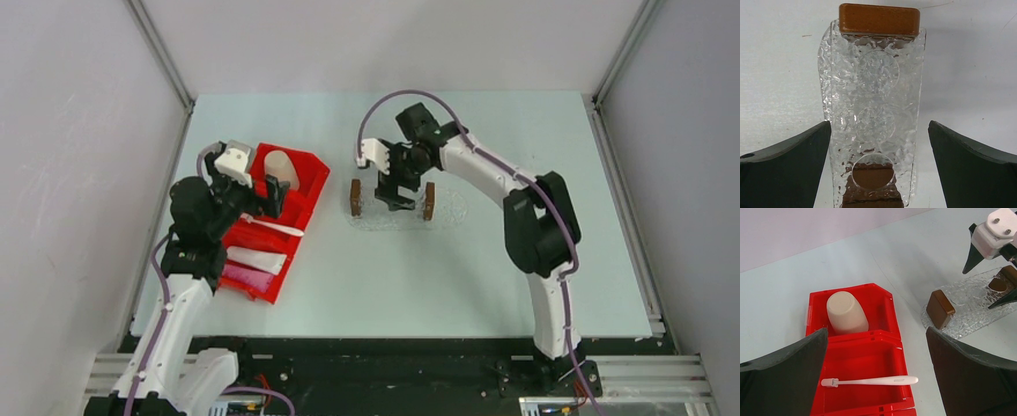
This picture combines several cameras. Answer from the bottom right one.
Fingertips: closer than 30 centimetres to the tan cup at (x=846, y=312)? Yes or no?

yes

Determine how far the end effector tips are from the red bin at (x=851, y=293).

253 millimetres

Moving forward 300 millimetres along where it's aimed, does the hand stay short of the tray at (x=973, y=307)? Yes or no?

no

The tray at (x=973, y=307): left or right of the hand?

right

